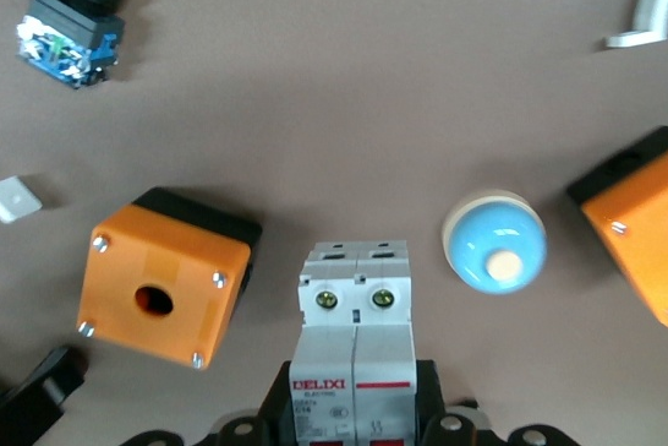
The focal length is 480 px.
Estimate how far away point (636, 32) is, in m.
0.254
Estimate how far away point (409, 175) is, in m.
0.296
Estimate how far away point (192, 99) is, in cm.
27.9
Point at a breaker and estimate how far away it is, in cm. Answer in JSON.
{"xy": [352, 375], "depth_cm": 13.6}
